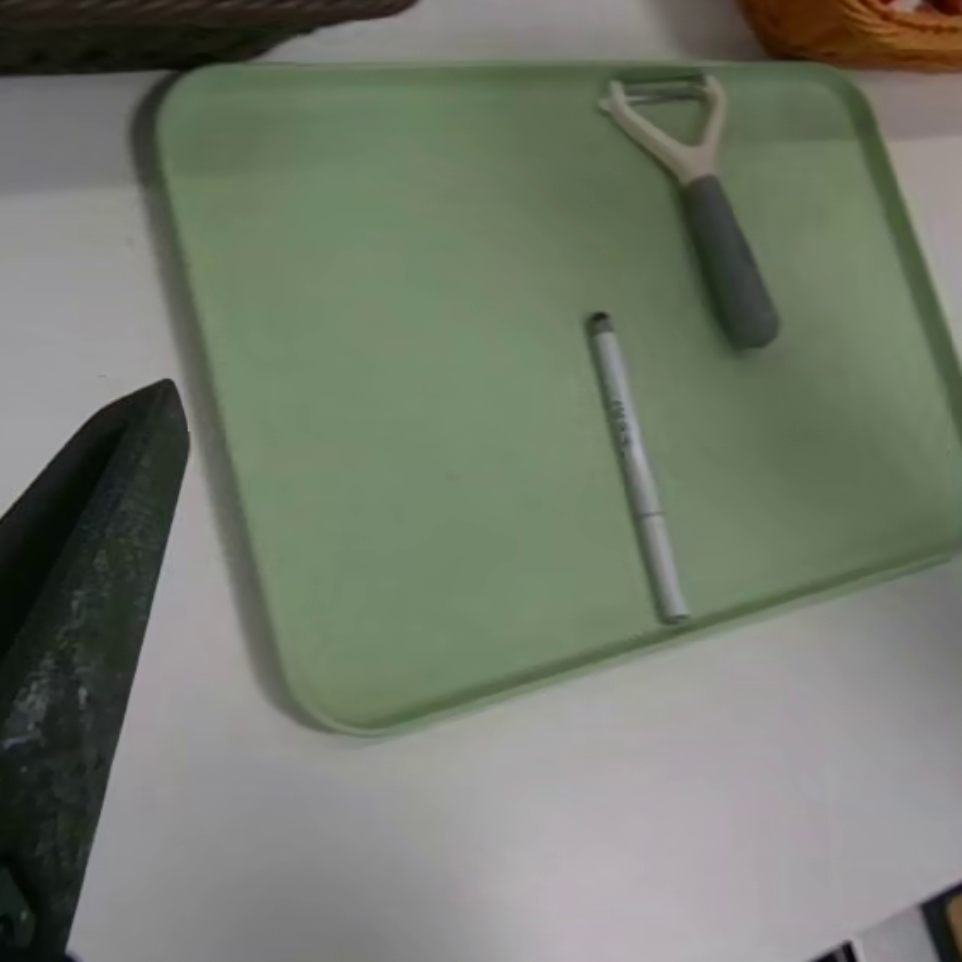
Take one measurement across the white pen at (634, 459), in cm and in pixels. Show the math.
Physical span ≈ 13.6 cm
Edges: (598, 314), (675, 622)
Apparent span = √((675 − 598)² + (622 − 314)²) = 317 px
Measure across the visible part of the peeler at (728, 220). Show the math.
Physical span ≈ 12.4 cm
Edges: (652, 80), (773, 302)
Apparent span = √((773 − 652)² + (302 − 80)²) = 253 px
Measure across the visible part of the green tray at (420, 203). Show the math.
Physical span ≈ 26.5 cm
Edges: (480, 64), (660, 643)
Apparent span = √((660 − 480)² + (643 − 64)²) = 606 px
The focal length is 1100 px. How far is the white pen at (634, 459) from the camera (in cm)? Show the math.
Depth = focal length × physical span / apparent span = 1100 × 13.6 / 317 = 47.2 cm
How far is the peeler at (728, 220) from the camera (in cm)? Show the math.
Depth = focal length × physical span / apparent span = 1100 × 12.4 / 253 = 53.9 cm
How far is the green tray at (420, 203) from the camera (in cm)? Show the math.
Depth = focal length × physical span / apparent span = 1100 × 26.5 / 606 = 48.1 cm
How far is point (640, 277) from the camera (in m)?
0.50
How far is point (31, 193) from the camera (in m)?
0.40
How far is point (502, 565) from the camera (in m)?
0.44
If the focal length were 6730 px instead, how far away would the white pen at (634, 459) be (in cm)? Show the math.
Depth = focal length × physical span / apparent span = 6730 × 13.6 / 317 = 288.7 cm
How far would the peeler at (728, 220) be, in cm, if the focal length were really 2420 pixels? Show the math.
Depth = focal length × physical span / apparent span = 2420 × 12.4 / 253 = 118.6 cm
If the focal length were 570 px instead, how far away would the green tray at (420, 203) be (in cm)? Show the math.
Depth = focal length × physical span / apparent span = 570 × 26.5 / 606 = 24.9 cm
